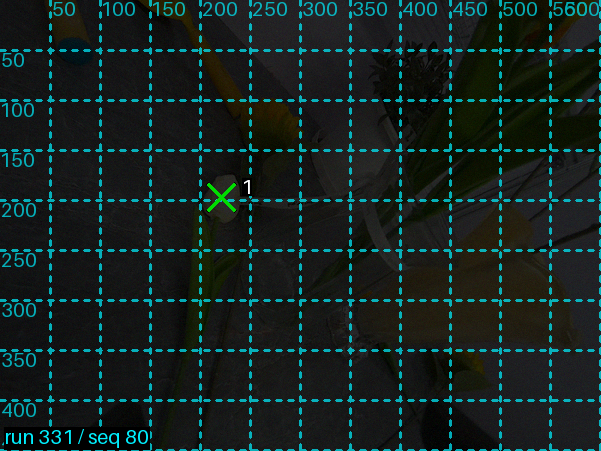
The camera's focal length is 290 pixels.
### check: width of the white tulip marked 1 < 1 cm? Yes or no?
no

